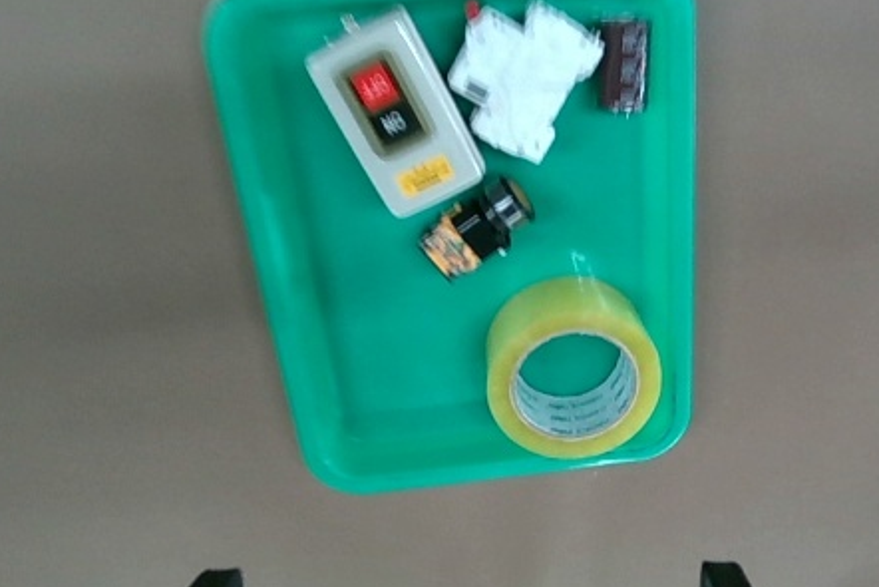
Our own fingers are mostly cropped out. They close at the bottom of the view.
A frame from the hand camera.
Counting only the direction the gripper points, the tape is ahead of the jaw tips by 0.342 meters.
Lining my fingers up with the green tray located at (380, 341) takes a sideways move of 0.086 meters left.
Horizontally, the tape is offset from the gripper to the right.
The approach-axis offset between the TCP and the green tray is 0.349 meters.
